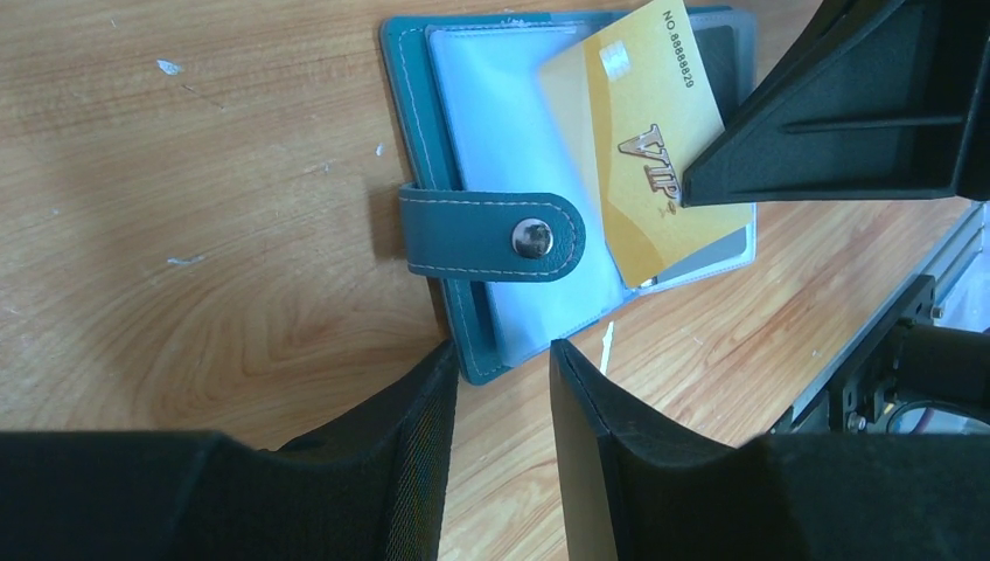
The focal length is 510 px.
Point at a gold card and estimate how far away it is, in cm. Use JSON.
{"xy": [627, 90], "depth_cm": 16.5}
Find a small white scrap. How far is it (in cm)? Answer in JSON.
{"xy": [166, 64], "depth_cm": 10.3}
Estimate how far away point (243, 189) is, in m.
0.114
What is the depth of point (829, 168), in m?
0.169
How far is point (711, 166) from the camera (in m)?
0.172
